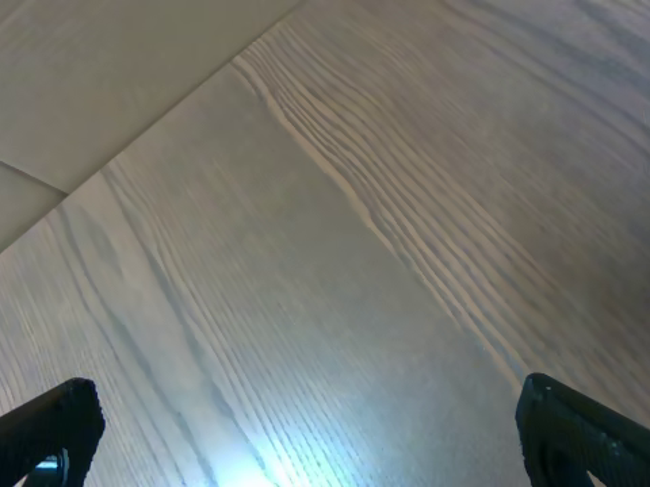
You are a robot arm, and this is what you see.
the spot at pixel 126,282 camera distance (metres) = 0.44
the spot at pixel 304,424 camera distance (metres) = 0.35
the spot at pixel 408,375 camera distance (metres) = 0.35
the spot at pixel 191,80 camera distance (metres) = 0.48
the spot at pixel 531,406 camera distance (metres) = 0.08
